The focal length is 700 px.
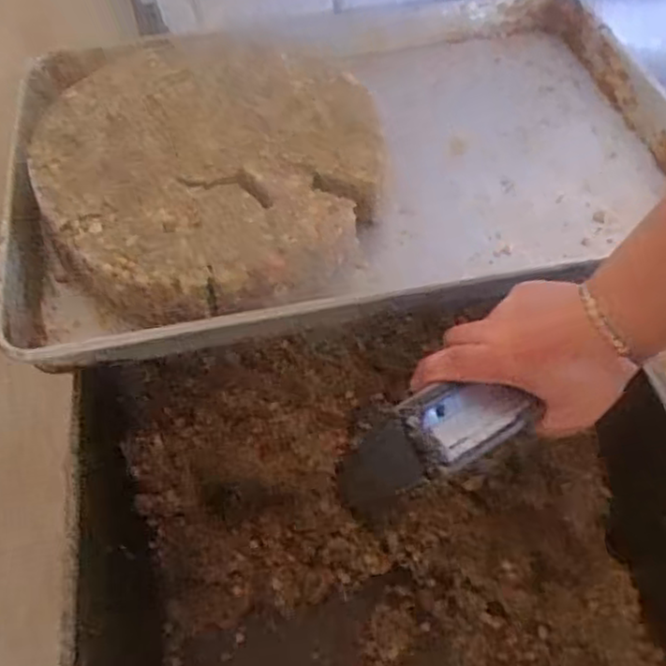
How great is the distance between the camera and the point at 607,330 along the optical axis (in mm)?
444

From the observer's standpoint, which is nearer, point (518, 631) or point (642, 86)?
point (518, 631)

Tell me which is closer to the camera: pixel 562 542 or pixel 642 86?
pixel 562 542

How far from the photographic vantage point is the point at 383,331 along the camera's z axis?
64.2 cm

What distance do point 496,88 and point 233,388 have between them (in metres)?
0.429

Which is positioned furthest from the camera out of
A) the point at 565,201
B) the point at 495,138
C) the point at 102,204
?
the point at 495,138

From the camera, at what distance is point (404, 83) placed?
0.746 meters

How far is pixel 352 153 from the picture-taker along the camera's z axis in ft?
2.017

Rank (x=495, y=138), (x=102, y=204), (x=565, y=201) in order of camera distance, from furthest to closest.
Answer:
(x=495, y=138)
(x=565, y=201)
(x=102, y=204)

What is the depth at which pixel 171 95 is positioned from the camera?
0.667m

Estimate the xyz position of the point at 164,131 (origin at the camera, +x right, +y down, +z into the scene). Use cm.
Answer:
(-15.0, -18.0, 63.3)

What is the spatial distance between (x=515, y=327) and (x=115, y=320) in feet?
1.027

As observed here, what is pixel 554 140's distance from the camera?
0.702m

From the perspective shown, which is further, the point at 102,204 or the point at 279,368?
the point at 279,368

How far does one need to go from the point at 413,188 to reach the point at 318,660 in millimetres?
429

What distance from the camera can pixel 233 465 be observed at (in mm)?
637

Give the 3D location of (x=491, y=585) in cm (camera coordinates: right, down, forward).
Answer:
(14.0, 22.4, 61.2)

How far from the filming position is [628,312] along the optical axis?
0.407 m

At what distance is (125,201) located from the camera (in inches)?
22.67

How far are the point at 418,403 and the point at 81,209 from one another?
1.031ft

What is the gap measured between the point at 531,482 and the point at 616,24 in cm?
62.3

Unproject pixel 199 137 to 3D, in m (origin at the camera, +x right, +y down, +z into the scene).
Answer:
(-0.118, -0.174, 0.627)

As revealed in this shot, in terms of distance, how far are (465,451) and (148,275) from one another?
0.861ft
